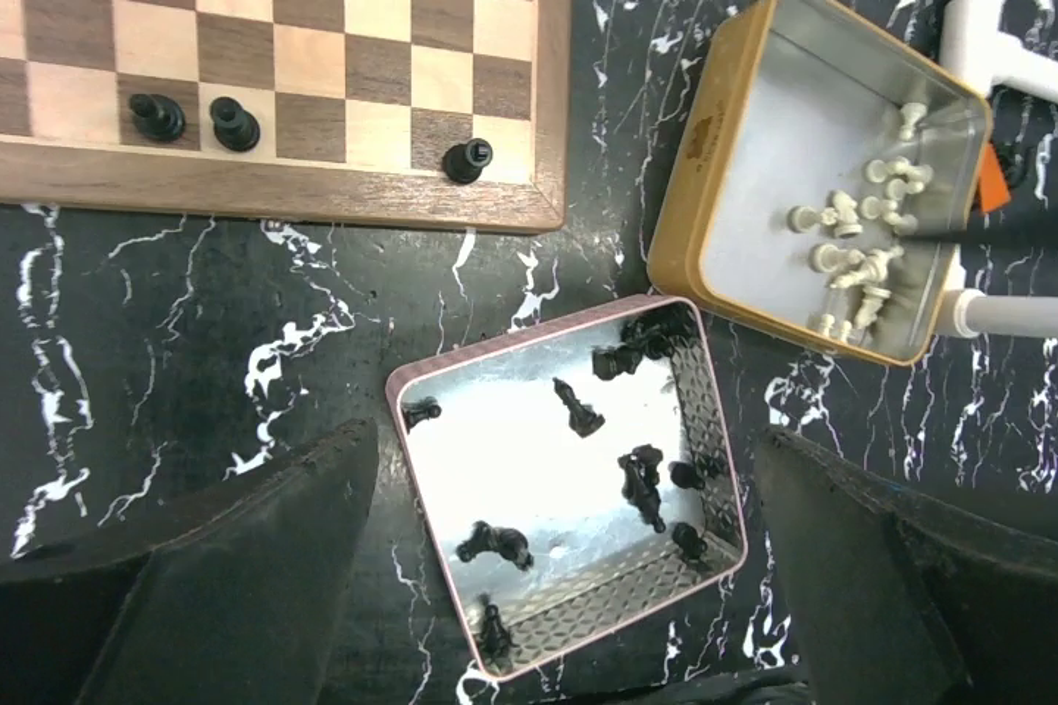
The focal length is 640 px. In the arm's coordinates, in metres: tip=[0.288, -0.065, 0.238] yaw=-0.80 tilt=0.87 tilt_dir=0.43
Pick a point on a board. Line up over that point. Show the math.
Board: pixel (371, 80)
Going straight down, the gripper lands at: (436, 370)
Offset right in the picture ≈ -0.028 m
Offset up in the picture ≈ 0.140 m
Picture right, in the arm's axes = (cos(yaw), sin(yaw)) = (cos(-0.80), sin(-0.80)) = (0.697, -0.717)
Picture up, in the arm's axes = (-sin(yaw), cos(yaw)) = (0.717, 0.697)
Move = offset right × picture right + offset up × picture up = -0.028 × (0.697, -0.717) + 0.140 × (0.717, 0.697) = (0.081, 0.118) m
Target = tip + move = (0.288, -0.065) + (0.081, 0.118) = (0.369, 0.053) m
Distance to move = √(0.081² + 0.118²) = 0.143 m
Lined up before the move (within 0.02 m)? 0.143 ≥ 0.02, so no
